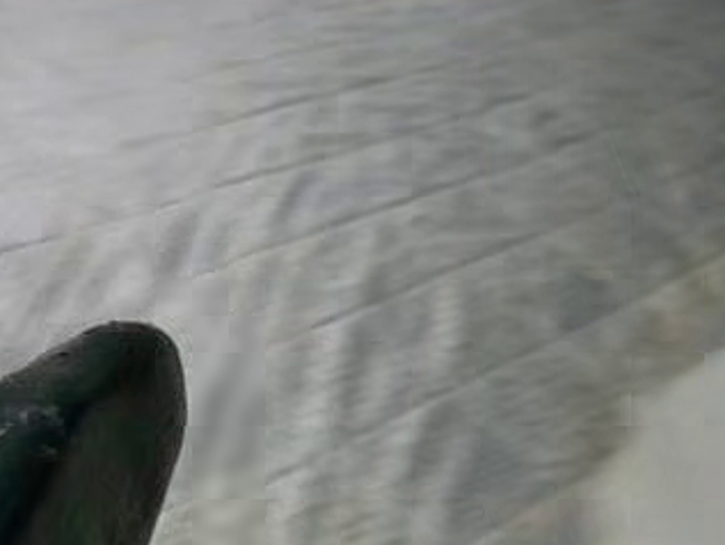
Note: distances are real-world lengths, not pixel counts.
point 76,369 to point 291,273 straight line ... 603 mm
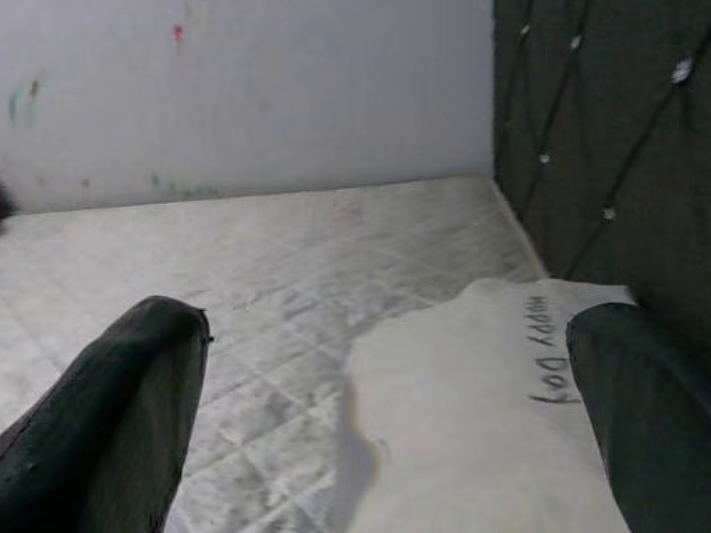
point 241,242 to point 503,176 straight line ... 552 mm
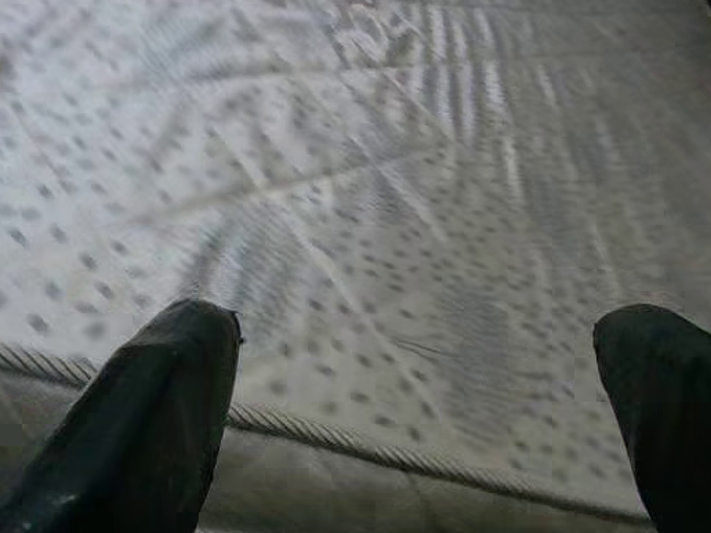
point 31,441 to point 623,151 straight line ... 604 mm
